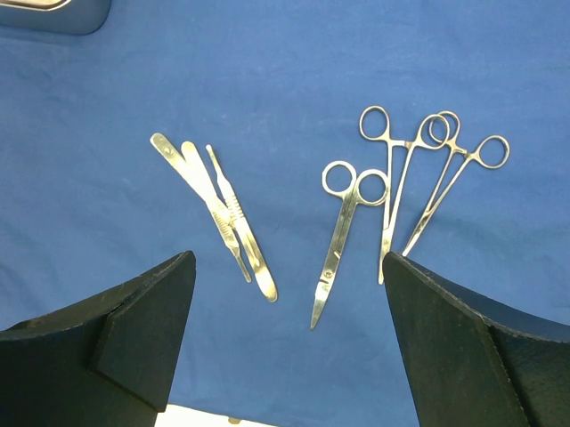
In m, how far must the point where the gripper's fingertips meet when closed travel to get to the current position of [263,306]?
0.14

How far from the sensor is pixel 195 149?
289 millimetres

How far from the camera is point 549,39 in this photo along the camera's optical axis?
27.8 centimetres

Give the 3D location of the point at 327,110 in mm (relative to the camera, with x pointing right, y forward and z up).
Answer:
(29, 286, 89)

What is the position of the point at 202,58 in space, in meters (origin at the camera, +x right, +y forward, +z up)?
(-0.077, 0.298, 0.138)

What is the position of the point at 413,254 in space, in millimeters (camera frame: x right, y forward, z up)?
(95, 273, -28)

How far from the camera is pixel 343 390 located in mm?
270

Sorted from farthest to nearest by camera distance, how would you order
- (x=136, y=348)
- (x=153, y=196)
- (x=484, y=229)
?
1. (x=153, y=196)
2. (x=484, y=229)
3. (x=136, y=348)

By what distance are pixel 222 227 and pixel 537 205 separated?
0.25 m

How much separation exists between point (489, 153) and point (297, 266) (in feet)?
0.58

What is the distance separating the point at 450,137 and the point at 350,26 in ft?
0.41

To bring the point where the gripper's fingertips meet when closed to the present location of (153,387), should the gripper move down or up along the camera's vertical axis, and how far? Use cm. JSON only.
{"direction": "down", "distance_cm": 3.3}

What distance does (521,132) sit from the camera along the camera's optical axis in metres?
0.27

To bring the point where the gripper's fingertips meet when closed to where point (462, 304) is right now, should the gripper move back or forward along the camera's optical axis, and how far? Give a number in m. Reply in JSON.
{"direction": "back", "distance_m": 0.061}

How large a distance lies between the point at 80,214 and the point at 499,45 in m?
0.37

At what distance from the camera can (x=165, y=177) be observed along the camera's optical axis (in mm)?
291

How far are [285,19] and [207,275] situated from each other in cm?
22.5

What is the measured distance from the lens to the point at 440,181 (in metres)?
0.27

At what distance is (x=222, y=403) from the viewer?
0.906 ft

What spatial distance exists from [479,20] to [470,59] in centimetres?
3.4

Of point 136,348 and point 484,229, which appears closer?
point 136,348

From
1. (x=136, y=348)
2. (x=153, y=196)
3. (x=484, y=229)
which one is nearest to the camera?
(x=136, y=348)

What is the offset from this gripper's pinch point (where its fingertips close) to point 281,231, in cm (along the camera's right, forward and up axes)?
(-0.7, 13.1, 0.8)

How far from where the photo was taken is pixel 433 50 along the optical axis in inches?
11.21

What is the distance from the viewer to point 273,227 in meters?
0.28
